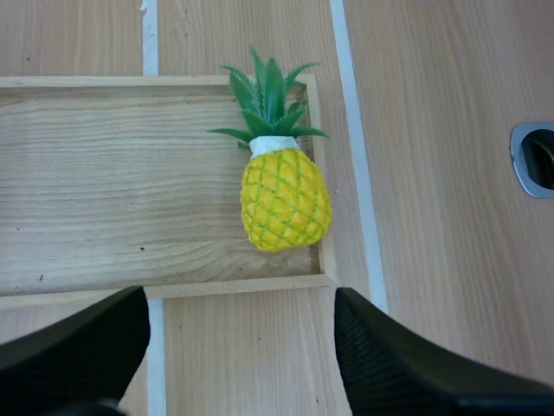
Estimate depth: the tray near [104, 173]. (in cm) approx. 24.4 centimeters
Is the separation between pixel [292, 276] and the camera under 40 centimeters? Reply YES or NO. YES
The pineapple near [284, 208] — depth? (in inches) approx. 7.6 inches
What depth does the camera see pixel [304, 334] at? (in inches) approx. 9.6 inches
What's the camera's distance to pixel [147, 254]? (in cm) approx. 23.6 centimeters
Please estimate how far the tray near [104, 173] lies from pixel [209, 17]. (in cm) approx. 15.9 centimeters
